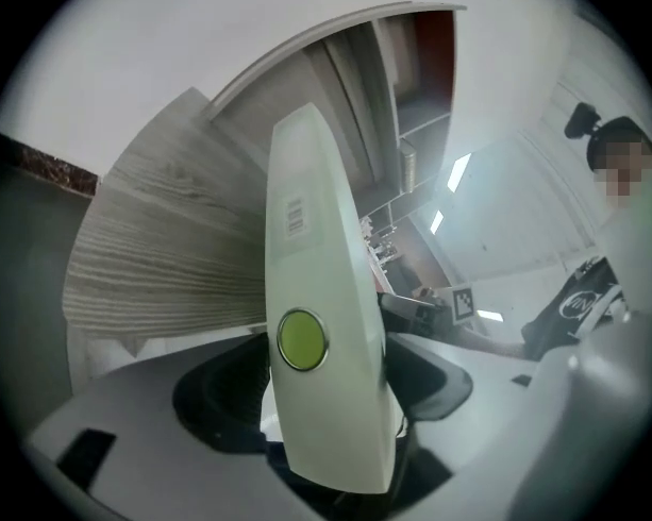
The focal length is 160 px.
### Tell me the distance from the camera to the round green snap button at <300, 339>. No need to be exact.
10 centimetres

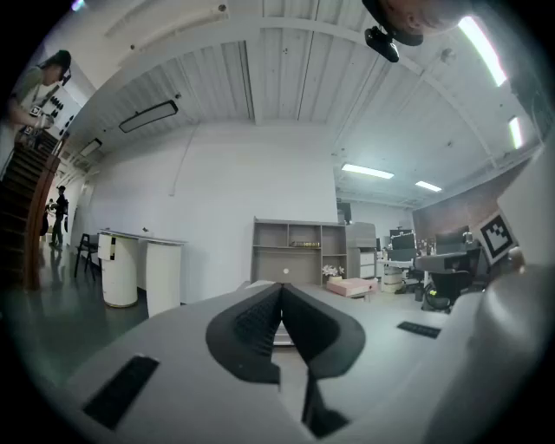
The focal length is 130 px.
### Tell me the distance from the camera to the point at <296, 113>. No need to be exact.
156 centimetres

